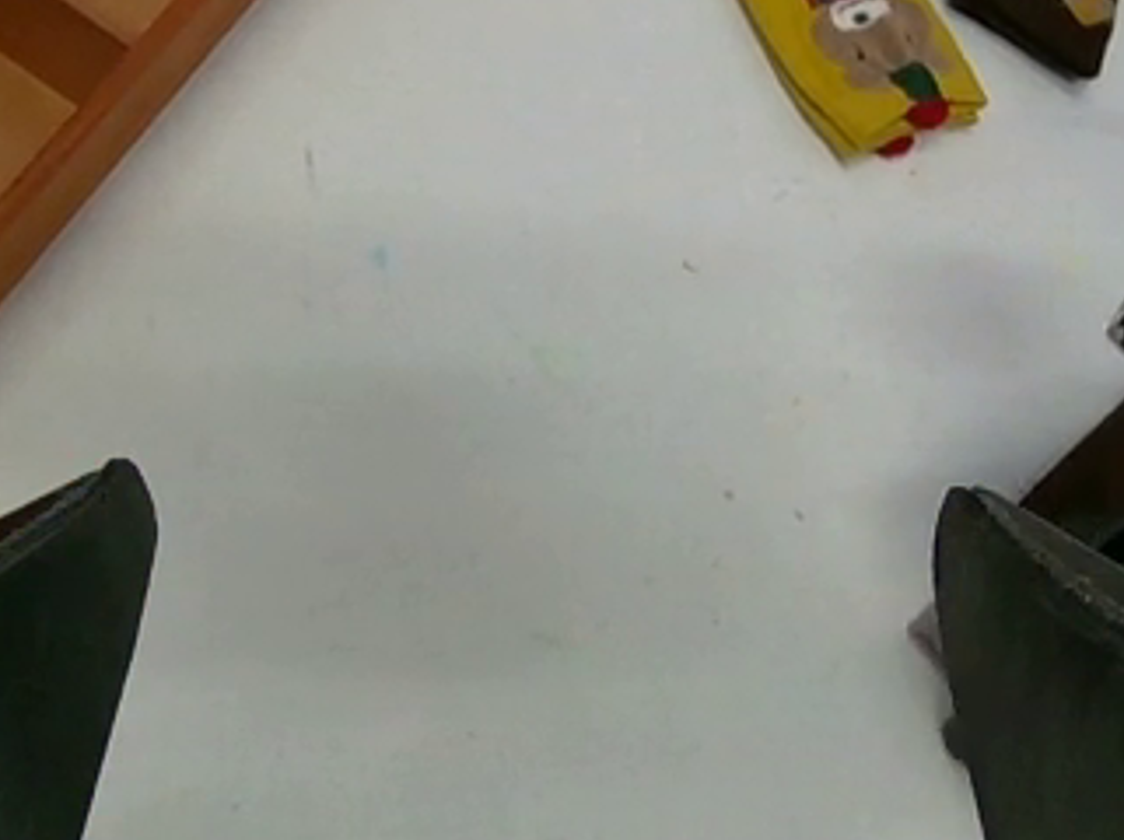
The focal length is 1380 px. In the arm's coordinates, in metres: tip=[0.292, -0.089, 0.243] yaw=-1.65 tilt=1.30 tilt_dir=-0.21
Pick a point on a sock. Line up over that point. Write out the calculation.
Sock: at (859, 43)
Going straight down, the gripper lands at: (196, 733)
Error right in the image: about 0.203 m
Error up in the image: about 0.252 m
Image right, in the arm's axes = (cos(yaw), sin(yaw)) = (cos(-1.65), sin(-1.65)) = (-0.079, -0.997)
Image up, in the arm's axes = (-sin(yaw), cos(yaw)) = (0.997, -0.079)
Move = error right * image right + error up * image up = 0.203 * (-0.079, -0.997) + 0.252 * (0.997, -0.079) = (0.235, -0.222) m
New position = tip + move = (0.292, -0.089) + (0.235, -0.222) = (0.527, -0.311) m
Distance to move = sqrt(0.235^2 + (-0.222)^2) = 0.323 m
Lined up already (within 0.02 m)? 0.323 >= 0.02, so no
